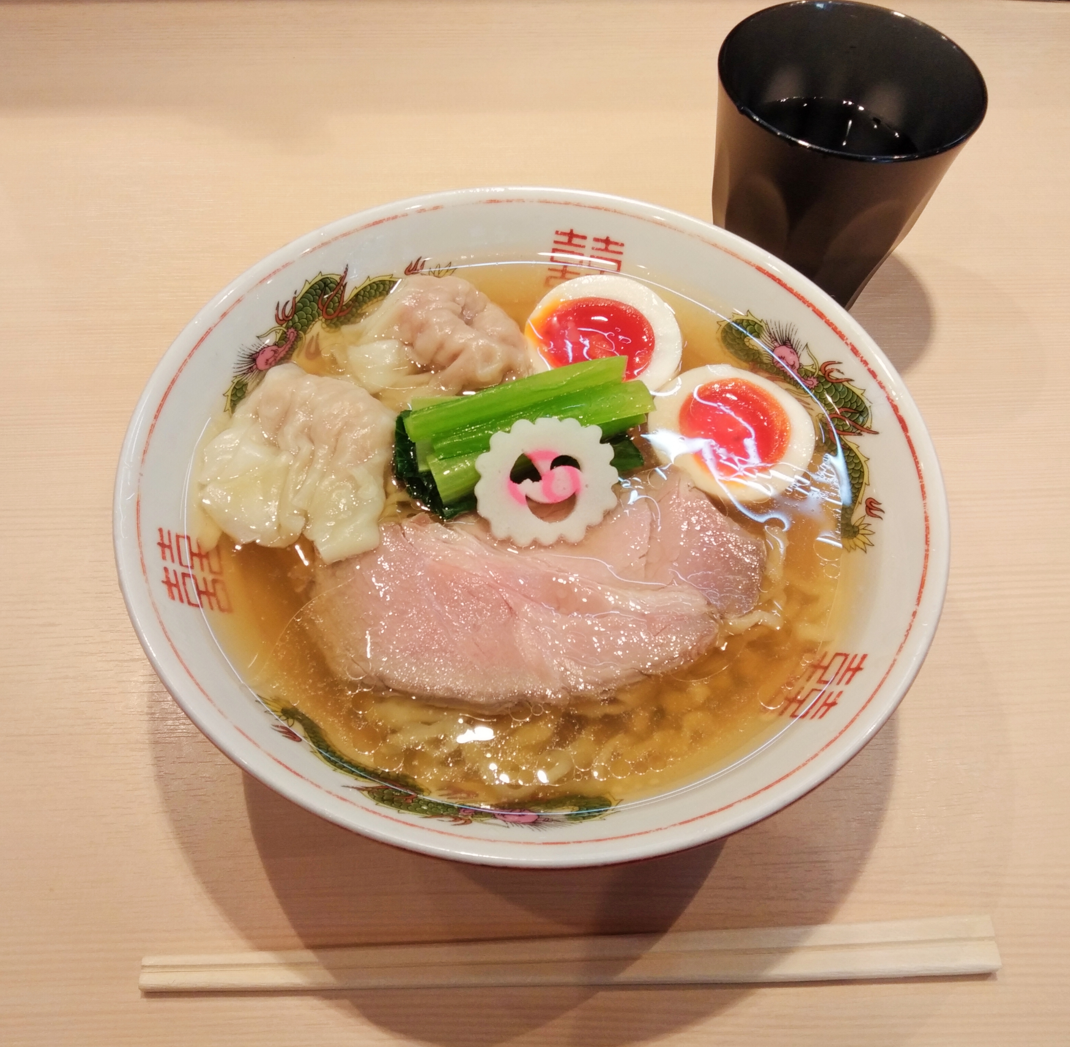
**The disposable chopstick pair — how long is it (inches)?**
7 in

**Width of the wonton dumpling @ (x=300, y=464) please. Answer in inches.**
2 in

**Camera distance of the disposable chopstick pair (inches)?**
8 in

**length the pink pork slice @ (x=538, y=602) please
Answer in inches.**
4 in

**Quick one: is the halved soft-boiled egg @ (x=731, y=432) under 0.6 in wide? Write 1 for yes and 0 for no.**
0

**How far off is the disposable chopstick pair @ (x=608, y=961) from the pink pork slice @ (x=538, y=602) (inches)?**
3 in

